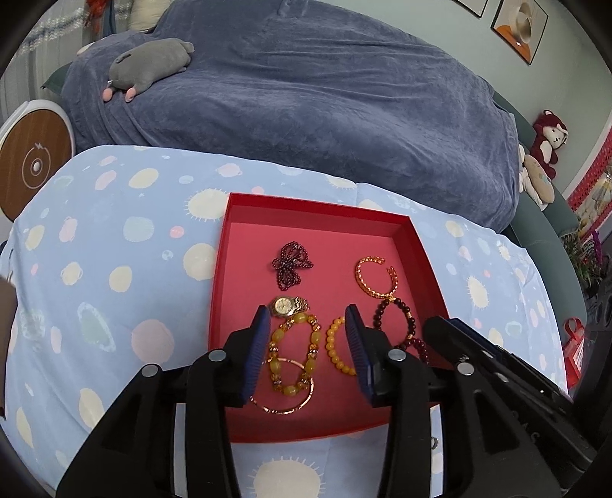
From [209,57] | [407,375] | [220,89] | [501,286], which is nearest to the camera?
[407,375]

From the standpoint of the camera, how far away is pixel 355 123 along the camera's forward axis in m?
0.73

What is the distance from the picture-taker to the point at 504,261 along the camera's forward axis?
1.361 feet

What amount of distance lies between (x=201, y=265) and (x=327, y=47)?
1.13 meters

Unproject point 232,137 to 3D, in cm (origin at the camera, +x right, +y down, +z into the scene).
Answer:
(-24.6, -37.0, 69.6)

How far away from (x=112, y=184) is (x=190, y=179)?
0.470 feet

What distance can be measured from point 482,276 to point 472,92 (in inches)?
53.08

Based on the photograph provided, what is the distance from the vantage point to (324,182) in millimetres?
389

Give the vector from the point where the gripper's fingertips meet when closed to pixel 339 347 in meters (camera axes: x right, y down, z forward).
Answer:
(0.034, 0.066, 0.095)

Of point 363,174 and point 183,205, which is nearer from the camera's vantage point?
point 183,205

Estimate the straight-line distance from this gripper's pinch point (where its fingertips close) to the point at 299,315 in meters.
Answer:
0.11

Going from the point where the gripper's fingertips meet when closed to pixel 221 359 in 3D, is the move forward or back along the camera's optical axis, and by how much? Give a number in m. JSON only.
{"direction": "back", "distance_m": 0.056}

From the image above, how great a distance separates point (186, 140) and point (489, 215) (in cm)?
135.6

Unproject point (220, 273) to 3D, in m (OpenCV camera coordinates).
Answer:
(-0.082, 0.023, 0.212)

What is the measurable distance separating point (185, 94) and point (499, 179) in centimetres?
148.2

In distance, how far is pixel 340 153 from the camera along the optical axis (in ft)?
2.45

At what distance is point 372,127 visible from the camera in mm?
744

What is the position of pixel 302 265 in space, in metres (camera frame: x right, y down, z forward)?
(-0.004, 0.019, 0.267)

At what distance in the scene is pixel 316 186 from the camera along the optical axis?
377 millimetres

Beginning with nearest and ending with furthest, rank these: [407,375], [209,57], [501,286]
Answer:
[407,375] → [501,286] → [209,57]

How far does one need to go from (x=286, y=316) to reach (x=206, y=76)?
106.2 centimetres

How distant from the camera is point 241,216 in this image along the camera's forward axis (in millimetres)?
278

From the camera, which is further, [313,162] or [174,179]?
[313,162]

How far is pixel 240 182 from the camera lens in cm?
33.9

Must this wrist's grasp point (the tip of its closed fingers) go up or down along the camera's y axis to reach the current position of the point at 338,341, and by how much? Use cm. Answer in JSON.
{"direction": "down", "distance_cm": 6.1}

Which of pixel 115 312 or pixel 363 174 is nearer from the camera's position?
pixel 115 312

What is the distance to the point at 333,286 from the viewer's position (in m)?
0.27
